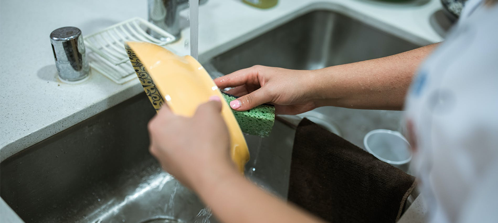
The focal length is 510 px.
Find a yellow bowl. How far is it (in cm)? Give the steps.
Location: (182, 88)
Edges: (128, 42), (248, 150)
Span in pixels = sqrt((248 - 128)^2 + (150 - 42)^2) = 161 px
Physical span: about 20.0 cm
Depth = focal length * physical span / span in pixels = 510 * 20.0 / 161 = 63.4 cm
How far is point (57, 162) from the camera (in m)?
0.83
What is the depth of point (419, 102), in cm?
49.8
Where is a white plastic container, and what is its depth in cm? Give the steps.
Location: (389, 147)
Edges: (366, 134), (410, 160)
Span in pixels = sqrt((410 - 366)^2 + (160 - 134)^2) = 51 px
Physical span: about 10.4 cm
Depth = focal length * physical span / span in pixels = 510 * 10.4 / 51 = 104.0 cm
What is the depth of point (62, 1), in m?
1.07
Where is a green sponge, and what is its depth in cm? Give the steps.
Location: (254, 118)
Edges: (223, 96), (272, 127)
Span in pixels = sqrt((272 - 223)^2 + (127 - 96)^2) = 58 px
Physical span: about 8.8 cm
Depth = focal length * physical span / span in pixels = 510 * 8.8 / 58 = 77.4 cm
